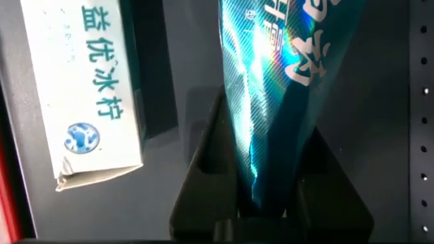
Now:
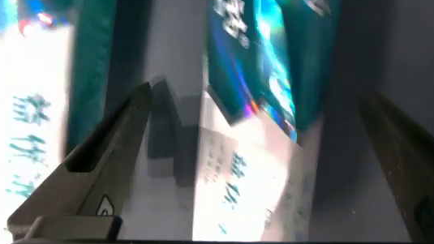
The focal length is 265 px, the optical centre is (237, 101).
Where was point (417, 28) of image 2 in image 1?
out of view
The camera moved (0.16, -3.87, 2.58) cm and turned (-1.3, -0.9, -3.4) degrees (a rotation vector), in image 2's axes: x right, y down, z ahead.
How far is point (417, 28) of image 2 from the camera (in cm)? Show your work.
In image 1: out of view, so can't triangulate
Depth by eye ~ 17.3 cm
